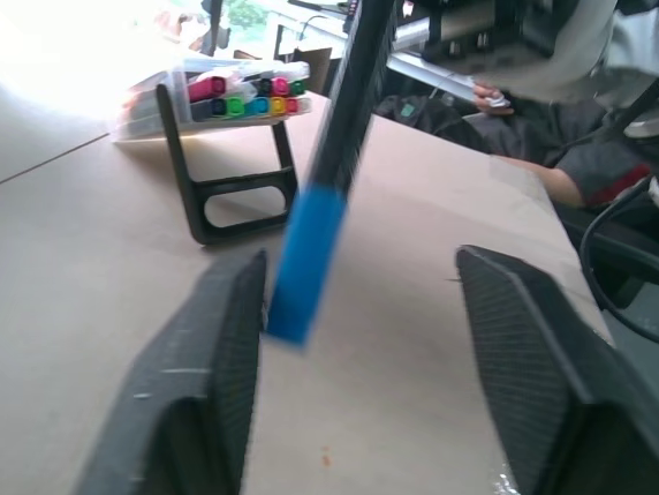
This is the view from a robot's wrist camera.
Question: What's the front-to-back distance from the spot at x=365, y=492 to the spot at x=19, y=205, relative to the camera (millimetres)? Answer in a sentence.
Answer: The depth of the spot at x=19, y=205 exceeds that of the spot at x=365, y=492 by 68 mm.

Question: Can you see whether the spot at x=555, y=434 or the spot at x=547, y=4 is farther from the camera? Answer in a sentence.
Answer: Of the spot at x=555, y=434 and the spot at x=547, y=4, the more distant from the viewpoint is the spot at x=547, y=4.

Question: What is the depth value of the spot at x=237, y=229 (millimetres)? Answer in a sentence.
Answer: The estimated depth of the spot at x=237, y=229 from the camera is 266 mm.

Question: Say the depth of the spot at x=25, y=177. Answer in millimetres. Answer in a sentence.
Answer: The spot at x=25, y=177 sits 252 mm from the camera.

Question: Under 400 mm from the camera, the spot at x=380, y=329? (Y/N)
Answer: Y

